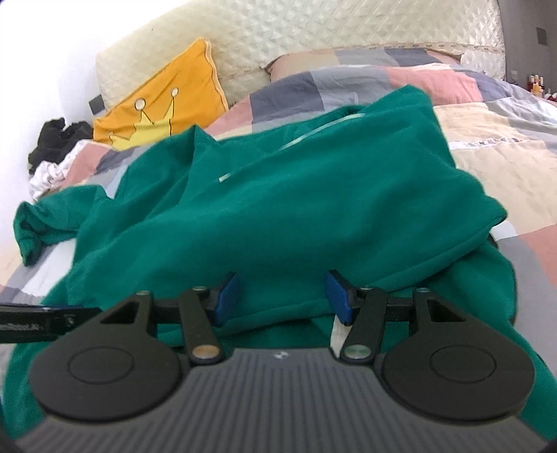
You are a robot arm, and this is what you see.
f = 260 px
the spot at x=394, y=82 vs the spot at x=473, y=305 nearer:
the spot at x=473, y=305
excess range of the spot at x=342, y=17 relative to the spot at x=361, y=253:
52.9 centimetres
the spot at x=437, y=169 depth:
16.9 centimetres
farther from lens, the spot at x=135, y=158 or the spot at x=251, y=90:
the spot at x=251, y=90
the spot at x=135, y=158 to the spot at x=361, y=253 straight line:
70.9 centimetres
